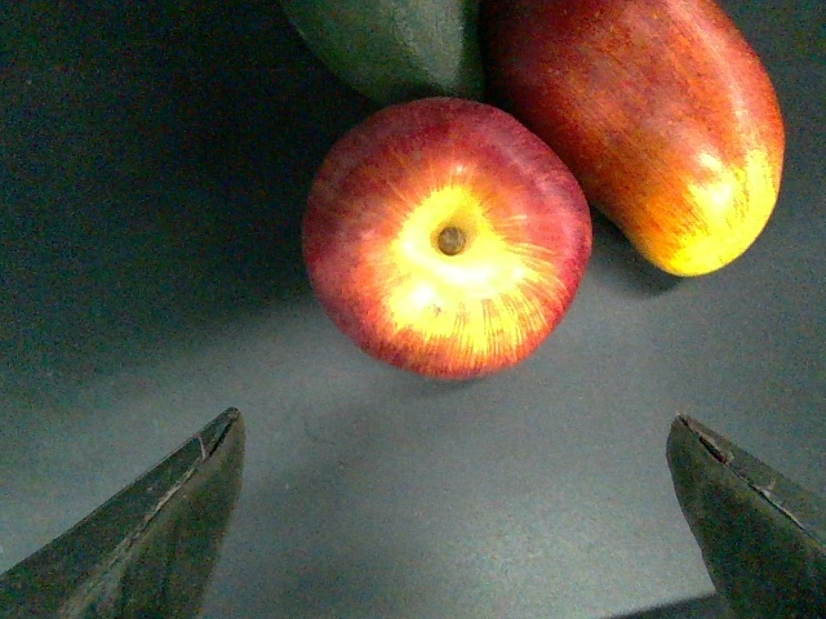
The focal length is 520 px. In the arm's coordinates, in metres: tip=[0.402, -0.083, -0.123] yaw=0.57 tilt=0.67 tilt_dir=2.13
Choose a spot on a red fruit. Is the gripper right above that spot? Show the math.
Red fruit: at (645, 116)
Going straight down, the gripper lands at: (431, 412)
Offset right in the picture ~ 0.056 m
Offset up in the picture ~ 0.084 m
Picture right, in the arm's axes = (cos(yaw), sin(yaw)) = (cos(0.57), sin(0.57)) = (0.842, 0.540)
Picture up, in the arm's axes = (-sin(yaw), cos(yaw)) = (-0.540, 0.842)
Move = offset right * picture right + offset up * picture up = 0.056 * (0.842, 0.540) + 0.084 * (-0.540, 0.842) = (0.002, 0.101) m
Target = tip + move = (0.402, -0.083) + (0.002, 0.101) = (0.404, 0.018) m
Length of the move = sqrt(0.002**2 + 0.101**2) = 0.101 m
Lined up (within 0.02 m)? 0.101 >= 0.02, so no
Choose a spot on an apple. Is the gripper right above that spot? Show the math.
Apple: at (448, 237)
Going straight down, the gripper lands at: (431, 412)
Offset right in the picture ~ 0.001 m
Offset up in the picture ~ 0.046 m
Picture right, in the arm's axes = (cos(yaw), sin(yaw)) = (cos(0.57), sin(0.57)) = (0.842, 0.540)
Picture up, in the arm's axes = (-sin(yaw), cos(yaw)) = (-0.540, 0.842)
Move = offset right * picture right + offset up * picture up = 0.001 * (0.842, 0.540) + 0.046 * (-0.540, 0.842) = (-0.024, 0.039) m
Target = tip + move = (0.402, -0.083) + (-0.024, 0.039) = (0.378, -0.044) m
Length of the move = sqrt((-0.024)**2 + 0.039**2) = 0.046 m
Lined up (within 0.02 m)? 0.046 >= 0.02, so no
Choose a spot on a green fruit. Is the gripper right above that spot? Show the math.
Green fruit: at (389, 39)
Going straight down, the gripper lands at: (431, 412)
Offset right in the picture ~ -0.016 m
Offset up in the picture ~ 0.112 m
Picture right, in the arm's axes = (cos(yaw), sin(yaw)) = (cos(0.57), sin(0.57)) = (0.842, 0.540)
Picture up, in the arm's axes = (-sin(yaw), cos(yaw)) = (-0.540, 0.842)
Move = offset right * picture right + offset up * picture up = -0.016 * (0.842, 0.540) + 0.112 * (-0.540, 0.842) = (-0.074, 0.086) m
Target = tip + move = (0.402, -0.083) + (-0.074, 0.086) = (0.328, 0.003) m
Length of the move = sqrt((-0.074)**2 + 0.086**2) = 0.113 m
Lined up (within 0.02 m)? 0.113 >= 0.02, so no
